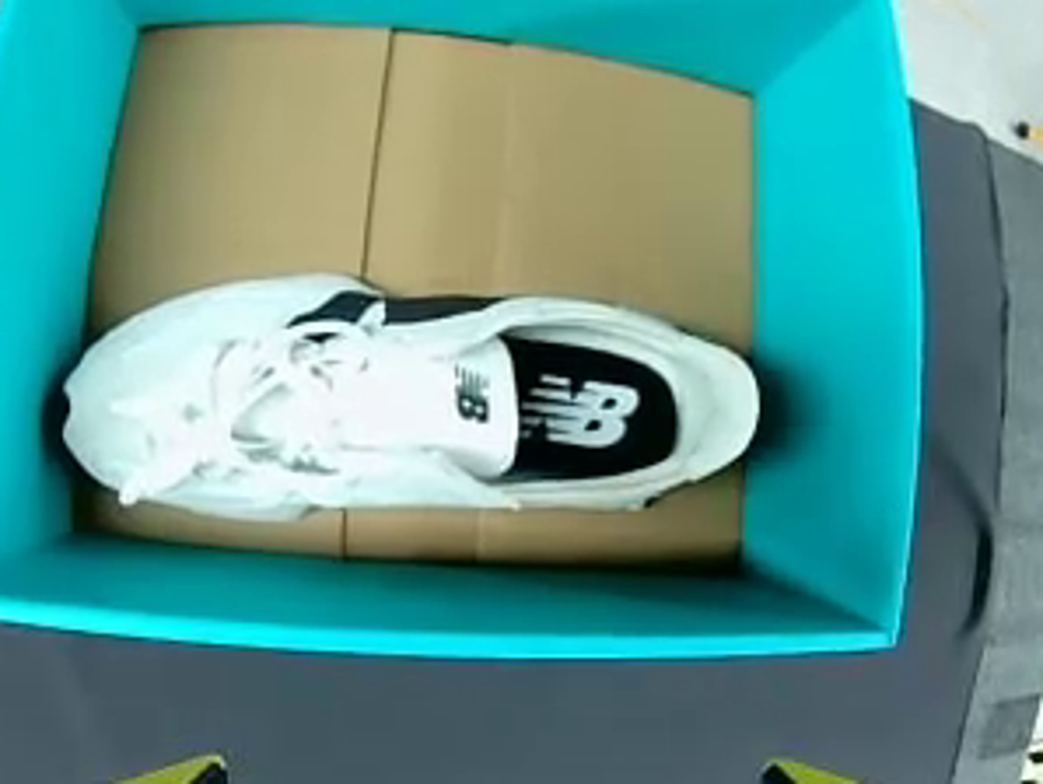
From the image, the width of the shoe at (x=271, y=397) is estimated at three inches.
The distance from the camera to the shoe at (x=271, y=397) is ten inches.
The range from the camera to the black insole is thirteen inches.
